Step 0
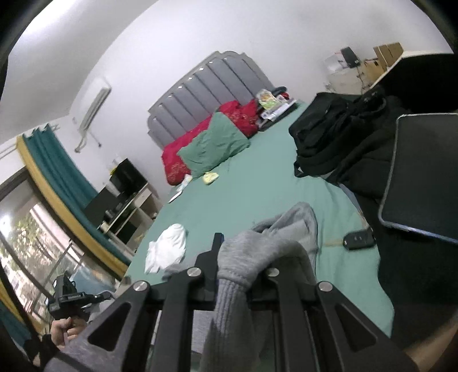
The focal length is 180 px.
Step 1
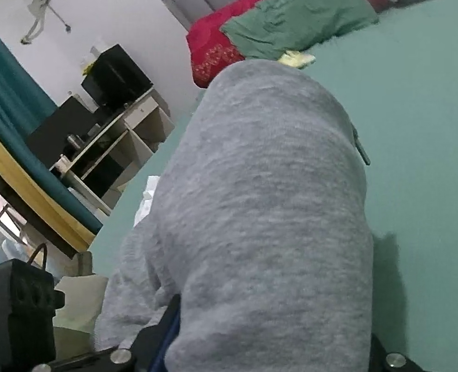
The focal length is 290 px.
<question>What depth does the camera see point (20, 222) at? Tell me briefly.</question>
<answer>2.758 metres, roughly.</answer>
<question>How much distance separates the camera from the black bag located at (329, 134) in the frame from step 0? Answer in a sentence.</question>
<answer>The camera is 0.417 metres from the black bag located at (329, 134) in the frame from step 0.</answer>
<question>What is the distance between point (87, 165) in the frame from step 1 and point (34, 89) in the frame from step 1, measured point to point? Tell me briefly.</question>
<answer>Roughly 0.860 metres.</answer>
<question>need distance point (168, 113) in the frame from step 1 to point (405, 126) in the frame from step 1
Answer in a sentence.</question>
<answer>I get 2.161 metres.</answer>
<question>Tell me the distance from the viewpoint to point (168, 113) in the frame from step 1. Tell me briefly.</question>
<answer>Depth: 2.272 metres.</answer>
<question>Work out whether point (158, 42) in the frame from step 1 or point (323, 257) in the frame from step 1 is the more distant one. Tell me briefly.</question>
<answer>Point (158, 42) in the frame from step 1.</answer>
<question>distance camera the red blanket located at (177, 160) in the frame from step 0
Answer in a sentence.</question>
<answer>It's 1.709 metres away.</answer>
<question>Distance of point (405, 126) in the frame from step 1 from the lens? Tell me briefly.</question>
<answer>Roughly 0.302 metres.</answer>
